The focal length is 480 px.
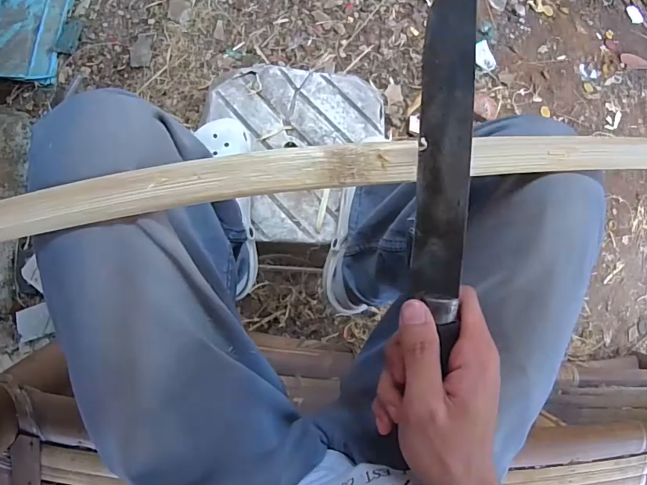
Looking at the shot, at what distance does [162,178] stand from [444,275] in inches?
6.27

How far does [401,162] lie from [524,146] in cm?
8.2

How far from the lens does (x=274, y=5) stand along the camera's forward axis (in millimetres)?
1181

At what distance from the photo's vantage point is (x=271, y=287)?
112.0cm

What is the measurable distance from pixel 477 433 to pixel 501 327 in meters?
0.090

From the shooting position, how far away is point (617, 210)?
4.254ft

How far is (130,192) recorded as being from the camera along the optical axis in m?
0.234

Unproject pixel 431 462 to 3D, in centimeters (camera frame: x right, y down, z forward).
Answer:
(5.7, 11.7, 23.3)

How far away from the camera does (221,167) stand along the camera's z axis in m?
0.243

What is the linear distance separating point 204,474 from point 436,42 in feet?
1.038

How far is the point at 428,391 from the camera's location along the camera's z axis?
23.5 centimetres

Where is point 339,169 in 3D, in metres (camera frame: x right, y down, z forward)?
(0.008, -0.039, 0.251)

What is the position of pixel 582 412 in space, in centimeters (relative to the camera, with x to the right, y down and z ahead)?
(61.5, 39.2, 97.1)

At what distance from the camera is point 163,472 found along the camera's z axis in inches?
11.09

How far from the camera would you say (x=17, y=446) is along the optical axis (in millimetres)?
432

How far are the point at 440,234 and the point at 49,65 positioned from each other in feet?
4.069

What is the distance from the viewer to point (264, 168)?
0.807 ft
